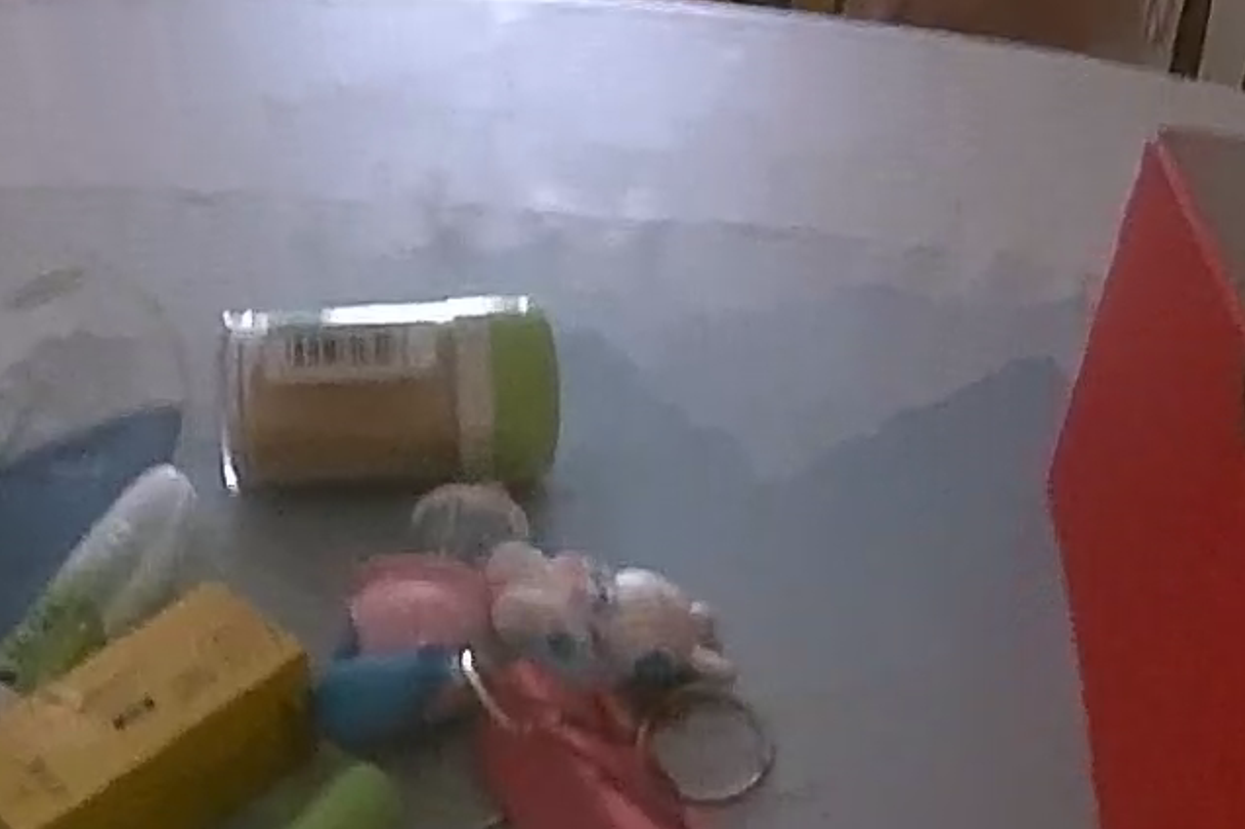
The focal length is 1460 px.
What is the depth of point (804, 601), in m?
0.329
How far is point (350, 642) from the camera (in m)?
0.295
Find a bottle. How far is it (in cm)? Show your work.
Position in the image: (360, 395)
Edge pixels: (223, 394), (560, 391)
Size in pixels = √((560 − 223)² + (394 − 391)²) = 337 px
Actual size ≈ 7.8 cm
Distance from the camera = focal length × actual size ÷ size in pixels = 1460 × 7.8 ÷ 337 = 33.8 cm
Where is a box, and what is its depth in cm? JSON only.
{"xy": [90, 783], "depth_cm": 26.3}
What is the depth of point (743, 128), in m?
0.488
